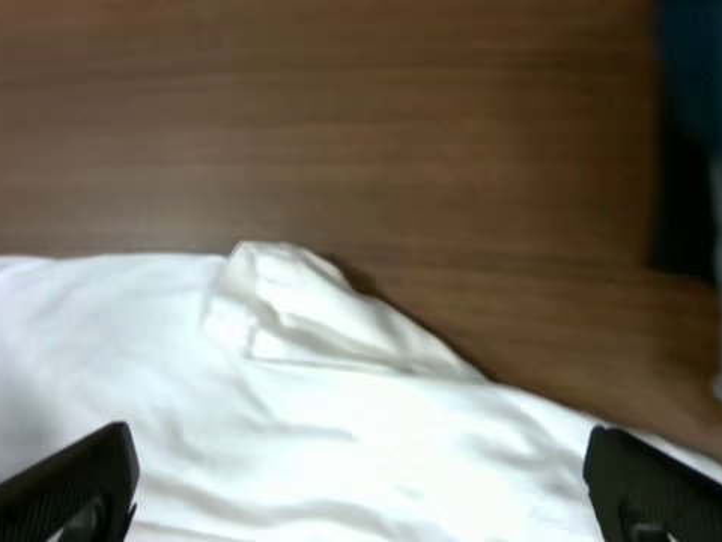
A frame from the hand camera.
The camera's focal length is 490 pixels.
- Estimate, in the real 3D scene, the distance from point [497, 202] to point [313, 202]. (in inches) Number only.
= 4.6
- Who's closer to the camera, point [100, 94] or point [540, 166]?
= point [540, 166]
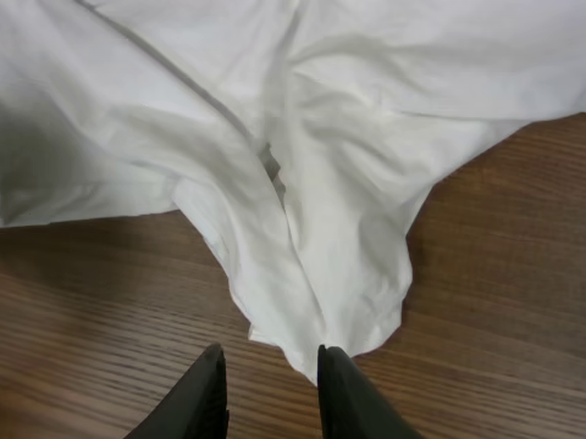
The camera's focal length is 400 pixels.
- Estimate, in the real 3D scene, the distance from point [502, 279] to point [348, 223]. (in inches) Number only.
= 4.2
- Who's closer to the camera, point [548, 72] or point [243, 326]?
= point [548, 72]
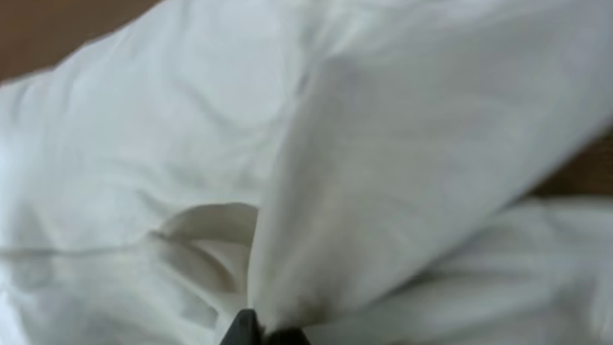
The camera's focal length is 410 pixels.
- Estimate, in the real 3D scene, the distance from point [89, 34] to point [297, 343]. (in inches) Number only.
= 14.0
